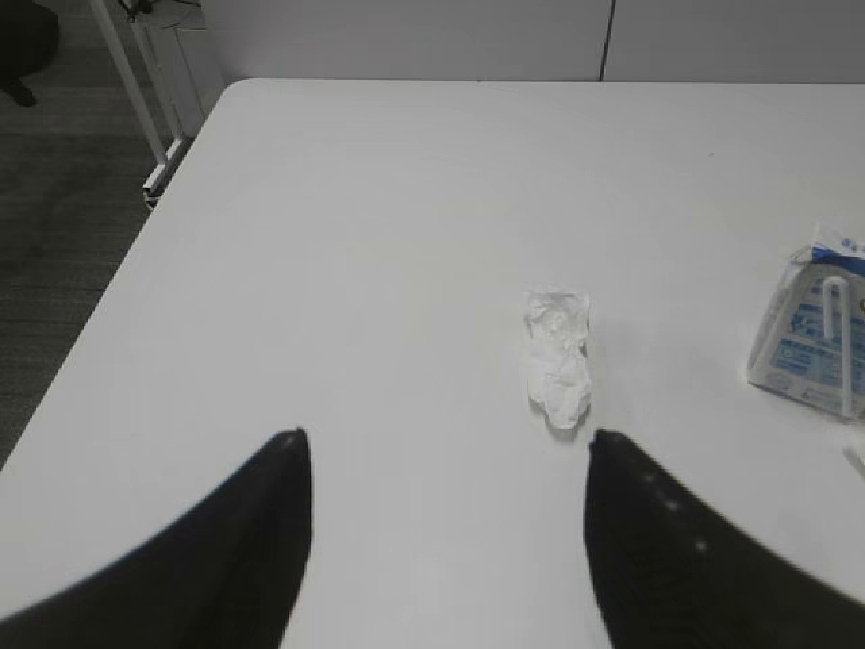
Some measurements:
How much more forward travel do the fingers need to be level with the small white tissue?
31.1 cm
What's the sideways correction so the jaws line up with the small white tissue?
Right: 7.7 cm
